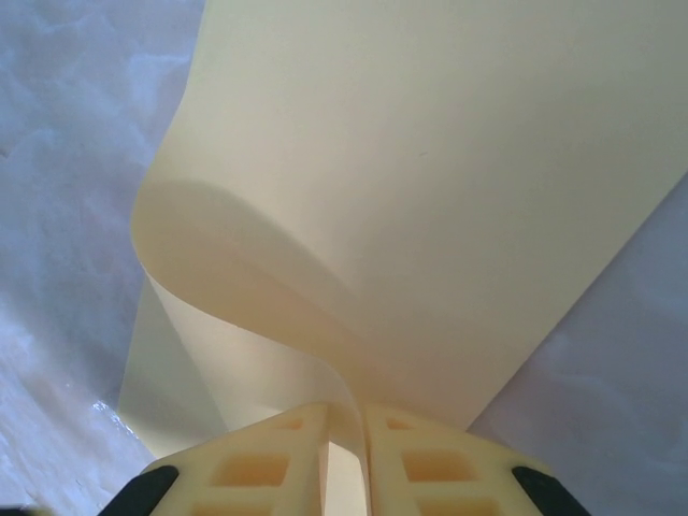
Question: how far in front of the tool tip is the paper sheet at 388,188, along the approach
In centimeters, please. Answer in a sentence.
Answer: To be level with the paper sheet at 388,188, the gripper must still advance 1.0cm.

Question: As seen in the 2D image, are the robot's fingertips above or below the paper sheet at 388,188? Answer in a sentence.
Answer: The robot's fingertips appear below the paper sheet at 388,188 in the 2D image.

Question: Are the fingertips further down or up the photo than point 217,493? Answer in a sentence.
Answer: In the photo, the fingertips appear further up.

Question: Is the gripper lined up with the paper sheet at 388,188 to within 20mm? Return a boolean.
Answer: false

